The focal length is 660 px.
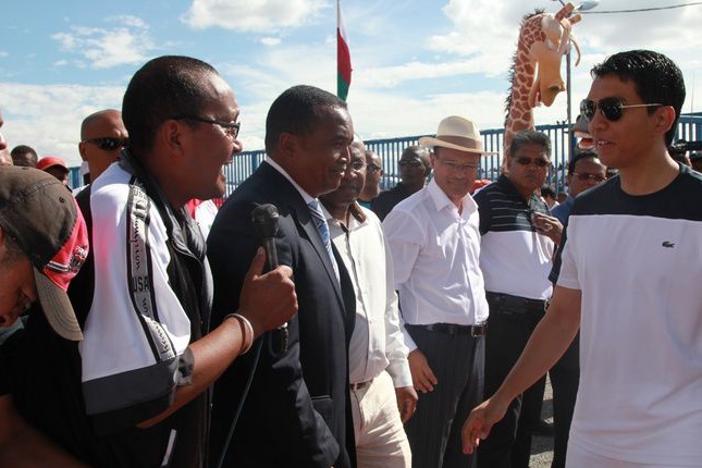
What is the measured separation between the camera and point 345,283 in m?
2.48

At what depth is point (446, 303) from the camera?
3.62m

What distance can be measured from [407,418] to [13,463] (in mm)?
2030

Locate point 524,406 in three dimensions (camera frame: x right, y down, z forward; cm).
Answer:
(111, 111, 417)

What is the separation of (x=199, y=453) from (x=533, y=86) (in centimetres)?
803

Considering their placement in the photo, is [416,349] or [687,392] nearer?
[687,392]

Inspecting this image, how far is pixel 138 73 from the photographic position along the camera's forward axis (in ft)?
6.21

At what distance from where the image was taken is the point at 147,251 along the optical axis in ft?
5.03

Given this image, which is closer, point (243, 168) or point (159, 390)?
point (159, 390)

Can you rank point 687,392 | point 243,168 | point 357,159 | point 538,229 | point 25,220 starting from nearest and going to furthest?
point 25,220, point 687,392, point 357,159, point 538,229, point 243,168

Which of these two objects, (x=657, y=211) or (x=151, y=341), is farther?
(x=657, y=211)

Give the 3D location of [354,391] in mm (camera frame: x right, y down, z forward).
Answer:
(15, 643, 2692)

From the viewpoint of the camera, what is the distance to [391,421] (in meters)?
2.82

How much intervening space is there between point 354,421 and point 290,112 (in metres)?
1.25

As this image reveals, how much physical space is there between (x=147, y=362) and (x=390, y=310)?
1812 mm

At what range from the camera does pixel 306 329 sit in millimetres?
2123

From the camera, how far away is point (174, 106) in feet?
5.97

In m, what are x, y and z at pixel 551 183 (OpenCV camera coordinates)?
(3.14, -0.79, 10.11)

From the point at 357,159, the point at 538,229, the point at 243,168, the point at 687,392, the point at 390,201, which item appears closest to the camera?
the point at 687,392

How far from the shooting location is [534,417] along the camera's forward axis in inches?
164

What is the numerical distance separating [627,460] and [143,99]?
187 centimetres

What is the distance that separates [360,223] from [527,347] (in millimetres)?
972

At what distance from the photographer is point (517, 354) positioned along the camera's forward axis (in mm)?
3985
